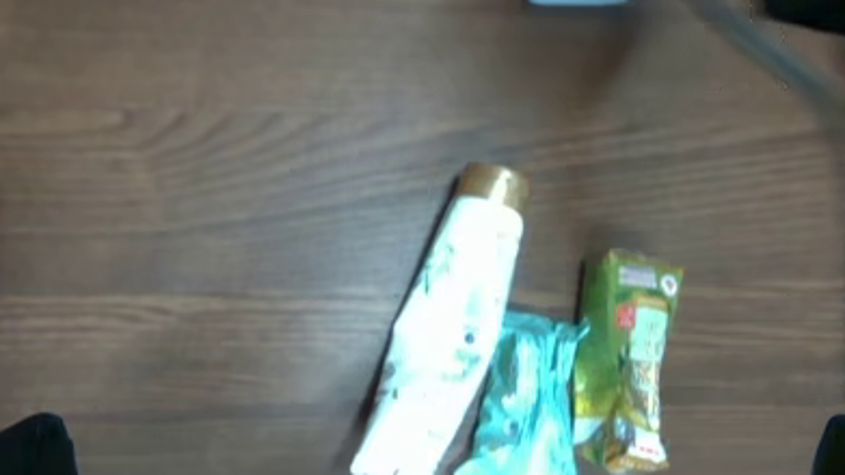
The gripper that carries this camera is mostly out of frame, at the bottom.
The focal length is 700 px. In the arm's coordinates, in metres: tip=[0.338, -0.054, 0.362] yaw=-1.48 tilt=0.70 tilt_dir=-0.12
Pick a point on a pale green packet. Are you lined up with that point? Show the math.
Pale green packet: pixel (521, 465)
Where the gripper would land, going straight down: (327, 385)
Gap right in the picture ≈ 0.117 m
Gap up in the picture ≈ -0.046 m
Picture right, in the arm's axes = (cos(yaw), sin(yaw)) = (cos(-1.48), sin(-1.48)) = (0.091, -0.996)
Picture up, in the arm's axes = (-sin(yaw), cos(yaw)) = (0.996, 0.091)
Move = gap right × picture right + gap up × picture up = 0.117 × (0.091, -0.996) + (-0.046) × (0.996, 0.091) = (-0.035, -0.121) m
Target = tip + move = (0.338, -0.054) + (-0.035, -0.121) = (0.303, -0.175) m
Length of the move = √((-0.035)² + (-0.121)²) = 0.126 m
Lined up (within 0.02 m)? 0.126 ≥ 0.02, so no
